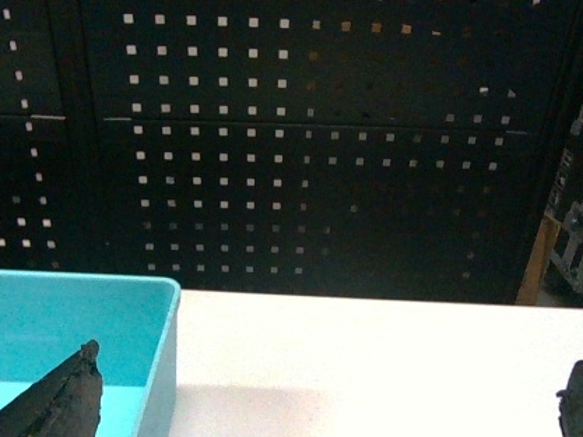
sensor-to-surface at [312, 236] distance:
33 inches
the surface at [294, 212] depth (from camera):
32 inches
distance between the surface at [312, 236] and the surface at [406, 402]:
17 inches
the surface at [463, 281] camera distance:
34 inches
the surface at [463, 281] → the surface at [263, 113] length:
16 inches
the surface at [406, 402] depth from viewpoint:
17 inches
